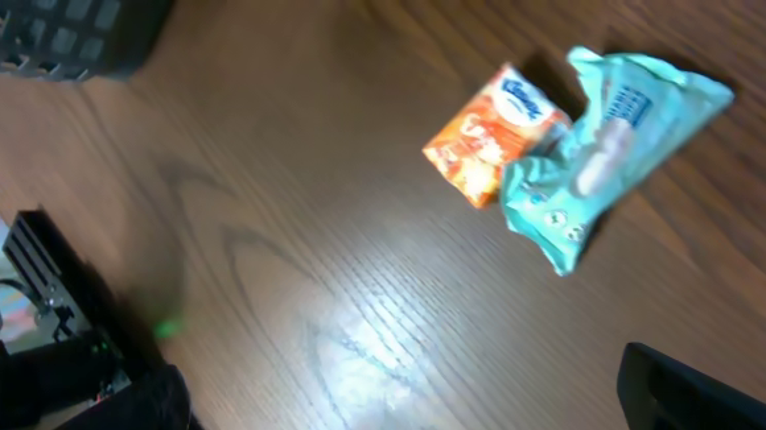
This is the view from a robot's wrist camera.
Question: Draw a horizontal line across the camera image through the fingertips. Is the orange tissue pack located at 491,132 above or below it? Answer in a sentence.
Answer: The orange tissue pack located at 491,132 appears above the fingertips in the camera image.

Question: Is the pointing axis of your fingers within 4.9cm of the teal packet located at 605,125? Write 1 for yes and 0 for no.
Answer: 0

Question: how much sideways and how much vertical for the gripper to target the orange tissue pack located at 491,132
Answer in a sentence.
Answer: You'd go 5.8cm right and 2.2cm up.

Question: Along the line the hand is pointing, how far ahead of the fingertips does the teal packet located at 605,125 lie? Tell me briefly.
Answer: Still 15.0cm.

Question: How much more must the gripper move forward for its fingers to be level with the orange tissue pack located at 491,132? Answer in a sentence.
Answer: That'd be 17.9cm.

